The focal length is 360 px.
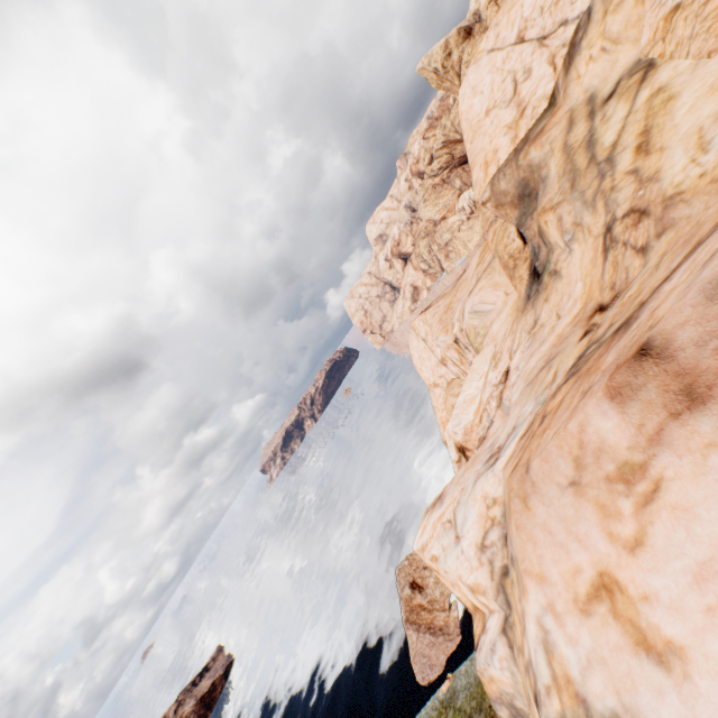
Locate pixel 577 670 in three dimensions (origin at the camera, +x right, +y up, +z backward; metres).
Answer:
(1.90, -2.71, -3.13)

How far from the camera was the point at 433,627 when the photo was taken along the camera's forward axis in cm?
3562

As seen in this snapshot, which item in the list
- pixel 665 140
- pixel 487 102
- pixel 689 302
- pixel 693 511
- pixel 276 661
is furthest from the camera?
pixel 276 661

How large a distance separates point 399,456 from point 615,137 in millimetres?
67252

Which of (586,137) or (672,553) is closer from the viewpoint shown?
(672,553)

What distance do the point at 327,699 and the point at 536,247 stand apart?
5733 centimetres

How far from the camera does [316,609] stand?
62656mm

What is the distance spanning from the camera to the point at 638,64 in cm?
966

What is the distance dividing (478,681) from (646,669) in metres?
34.9

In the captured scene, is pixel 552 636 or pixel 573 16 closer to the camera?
pixel 552 636

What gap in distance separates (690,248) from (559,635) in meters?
4.70

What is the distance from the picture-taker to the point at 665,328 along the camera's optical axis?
10.4ft

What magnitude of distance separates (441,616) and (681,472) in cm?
4241

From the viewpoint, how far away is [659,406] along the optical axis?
10.00 feet

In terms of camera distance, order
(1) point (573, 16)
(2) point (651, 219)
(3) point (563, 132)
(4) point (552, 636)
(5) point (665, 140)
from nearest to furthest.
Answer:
(4) point (552, 636), (2) point (651, 219), (5) point (665, 140), (3) point (563, 132), (1) point (573, 16)

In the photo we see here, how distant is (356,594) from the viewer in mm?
54219

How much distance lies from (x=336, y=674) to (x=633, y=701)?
2302 inches

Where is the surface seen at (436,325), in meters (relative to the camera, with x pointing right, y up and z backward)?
(6.11, 2.59, -28.14)

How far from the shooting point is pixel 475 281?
21578 mm

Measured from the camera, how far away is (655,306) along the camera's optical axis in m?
3.89

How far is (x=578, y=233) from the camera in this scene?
10109 millimetres

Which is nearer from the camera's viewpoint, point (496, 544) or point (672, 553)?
point (672, 553)

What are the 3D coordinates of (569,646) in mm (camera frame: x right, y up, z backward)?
(1918, -2624, -3273)
